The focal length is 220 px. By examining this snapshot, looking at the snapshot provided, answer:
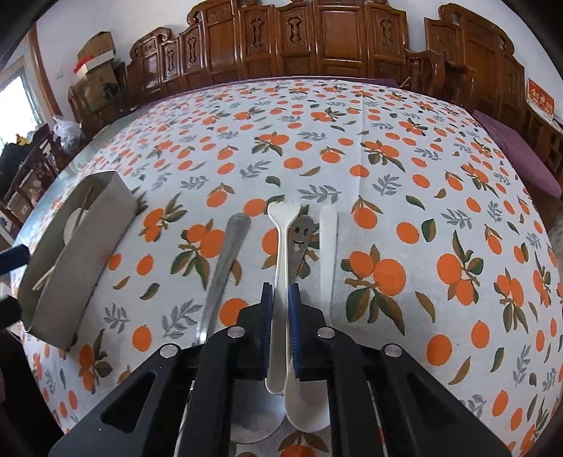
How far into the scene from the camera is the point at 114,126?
623mm

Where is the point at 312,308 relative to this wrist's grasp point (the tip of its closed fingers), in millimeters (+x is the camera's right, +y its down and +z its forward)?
(14, -3, -30)

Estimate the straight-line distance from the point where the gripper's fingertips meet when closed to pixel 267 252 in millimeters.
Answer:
41

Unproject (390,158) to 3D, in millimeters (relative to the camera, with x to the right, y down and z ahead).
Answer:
(123, -88, 210)

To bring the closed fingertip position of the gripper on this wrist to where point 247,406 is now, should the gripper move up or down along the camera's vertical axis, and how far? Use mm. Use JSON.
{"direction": "down", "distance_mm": 61}

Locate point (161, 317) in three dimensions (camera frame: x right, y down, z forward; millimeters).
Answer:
(-89, 60, 137)

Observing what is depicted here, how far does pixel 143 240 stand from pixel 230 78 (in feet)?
4.295

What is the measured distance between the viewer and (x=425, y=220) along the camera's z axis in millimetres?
157

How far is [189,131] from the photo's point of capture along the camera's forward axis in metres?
0.331

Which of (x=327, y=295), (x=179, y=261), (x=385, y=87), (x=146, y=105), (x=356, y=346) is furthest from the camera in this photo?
(x=146, y=105)

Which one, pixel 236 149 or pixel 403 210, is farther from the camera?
pixel 236 149

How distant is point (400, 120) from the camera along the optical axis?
27.3 centimetres

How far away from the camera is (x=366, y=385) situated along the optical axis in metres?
0.051

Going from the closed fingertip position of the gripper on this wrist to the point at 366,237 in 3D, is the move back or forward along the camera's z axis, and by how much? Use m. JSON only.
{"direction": "forward", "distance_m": 0.026}

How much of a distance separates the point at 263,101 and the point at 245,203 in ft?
0.973

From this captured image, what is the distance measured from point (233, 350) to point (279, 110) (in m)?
0.363

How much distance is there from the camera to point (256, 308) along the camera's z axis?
9.8 cm

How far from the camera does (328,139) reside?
0.246 m

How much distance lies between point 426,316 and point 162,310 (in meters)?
0.188

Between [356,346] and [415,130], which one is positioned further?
[415,130]

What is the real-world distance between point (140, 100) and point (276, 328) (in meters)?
2.113

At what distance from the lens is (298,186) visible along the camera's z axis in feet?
0.651

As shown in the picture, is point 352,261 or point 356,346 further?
point 352,261

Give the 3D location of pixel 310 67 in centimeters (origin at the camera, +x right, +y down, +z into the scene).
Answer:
(15.8, -89.8, 88.1)

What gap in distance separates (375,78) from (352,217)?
1093 mm

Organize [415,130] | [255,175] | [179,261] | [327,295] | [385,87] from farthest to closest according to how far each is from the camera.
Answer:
1. [385,87]
2. [415,130]
3. [255,175]
4. [179,261]
5. [327,295]

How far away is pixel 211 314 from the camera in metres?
0.135
